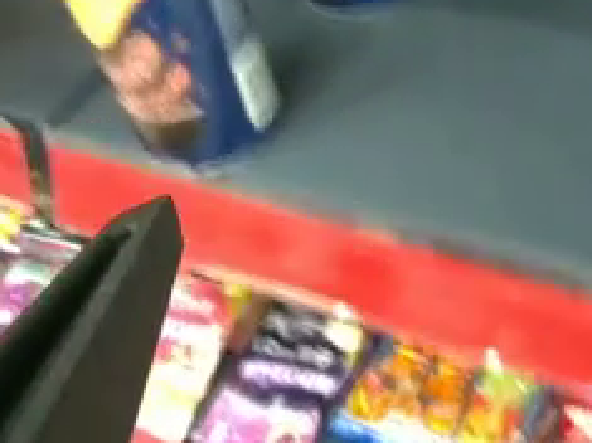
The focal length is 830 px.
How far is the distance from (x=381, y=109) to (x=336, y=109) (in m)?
0.021

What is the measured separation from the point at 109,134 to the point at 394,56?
0.454 ft

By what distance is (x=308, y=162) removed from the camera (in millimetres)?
365

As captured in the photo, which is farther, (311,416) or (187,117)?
(311,416)

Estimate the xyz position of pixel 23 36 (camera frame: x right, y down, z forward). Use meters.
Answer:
(-0.144, -0.099, 0.488)

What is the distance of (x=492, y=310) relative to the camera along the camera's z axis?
0.309 m

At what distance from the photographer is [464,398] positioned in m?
0.692

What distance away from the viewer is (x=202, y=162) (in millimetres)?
370

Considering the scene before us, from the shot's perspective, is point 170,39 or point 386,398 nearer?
point 170,39

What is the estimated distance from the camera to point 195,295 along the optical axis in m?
0.828

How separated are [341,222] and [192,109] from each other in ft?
0.246

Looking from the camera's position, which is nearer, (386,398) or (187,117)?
(187,117)

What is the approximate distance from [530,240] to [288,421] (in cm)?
47.4

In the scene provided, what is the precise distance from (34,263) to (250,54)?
25.13 inches

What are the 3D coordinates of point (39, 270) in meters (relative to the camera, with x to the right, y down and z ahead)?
(-0.262, 0.054, 0.924)

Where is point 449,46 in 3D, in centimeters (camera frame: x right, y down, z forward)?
(7.5, -8.4, 40.3)

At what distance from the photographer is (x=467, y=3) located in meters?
0.424

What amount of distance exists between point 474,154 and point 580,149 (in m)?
0.044

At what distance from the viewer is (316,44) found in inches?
16.73

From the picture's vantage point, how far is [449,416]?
2.251 ft

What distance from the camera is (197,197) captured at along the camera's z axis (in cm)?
37.2
